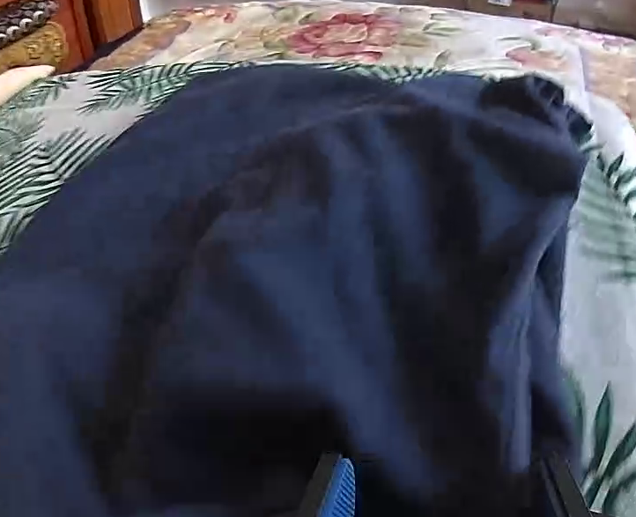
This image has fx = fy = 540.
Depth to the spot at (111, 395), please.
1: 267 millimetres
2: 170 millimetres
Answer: 2
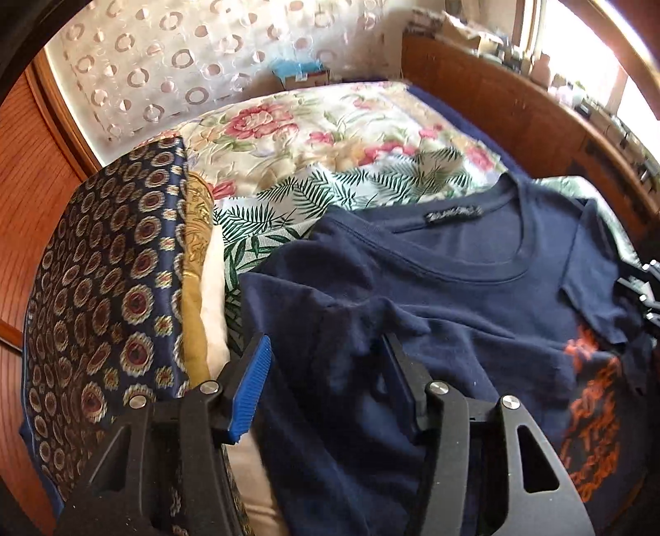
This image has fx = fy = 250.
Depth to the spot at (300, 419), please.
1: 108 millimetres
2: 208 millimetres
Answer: 1
